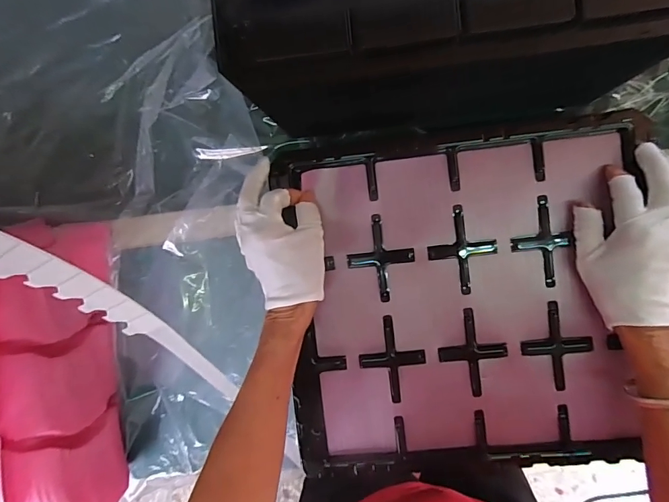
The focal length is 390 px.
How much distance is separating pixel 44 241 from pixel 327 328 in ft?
1.303

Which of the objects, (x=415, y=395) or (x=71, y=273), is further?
(x=415, y=395)

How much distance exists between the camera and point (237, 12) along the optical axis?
31.2cm

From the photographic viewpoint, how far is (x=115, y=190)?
52.9cm

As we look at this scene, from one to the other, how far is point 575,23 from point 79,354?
23.69 inches

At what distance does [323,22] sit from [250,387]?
31.7cm

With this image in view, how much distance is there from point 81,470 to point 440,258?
45.8 cm

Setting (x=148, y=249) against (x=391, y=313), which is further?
(x=148, y=249)

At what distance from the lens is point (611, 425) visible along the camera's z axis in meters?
0.376

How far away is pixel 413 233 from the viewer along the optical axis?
1.289ft

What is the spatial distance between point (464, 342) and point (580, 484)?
1.216 m

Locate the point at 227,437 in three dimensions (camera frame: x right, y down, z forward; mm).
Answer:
(-86, 152, 338)

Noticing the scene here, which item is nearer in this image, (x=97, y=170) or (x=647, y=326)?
(x=647, y=326)

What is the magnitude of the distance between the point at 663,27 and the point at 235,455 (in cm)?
46.0

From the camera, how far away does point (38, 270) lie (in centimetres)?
25.7

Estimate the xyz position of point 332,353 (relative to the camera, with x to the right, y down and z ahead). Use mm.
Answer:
(-1, 106, 418)

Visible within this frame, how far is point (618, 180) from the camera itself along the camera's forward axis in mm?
335

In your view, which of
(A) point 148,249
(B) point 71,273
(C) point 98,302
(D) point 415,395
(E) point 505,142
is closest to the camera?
(B) point 71,273

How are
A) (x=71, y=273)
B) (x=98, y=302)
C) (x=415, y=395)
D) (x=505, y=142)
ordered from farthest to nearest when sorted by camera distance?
1. (x=415, y=395)
2. (x=505, y=142)
3. (x=98, y=302)
4. (x=71, y=273)

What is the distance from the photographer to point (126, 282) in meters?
0.511

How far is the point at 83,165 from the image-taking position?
53.9cm

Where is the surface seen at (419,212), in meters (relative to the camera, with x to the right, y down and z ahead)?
(0.087, -0.039, 0.390)

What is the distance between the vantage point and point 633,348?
12.80 inches
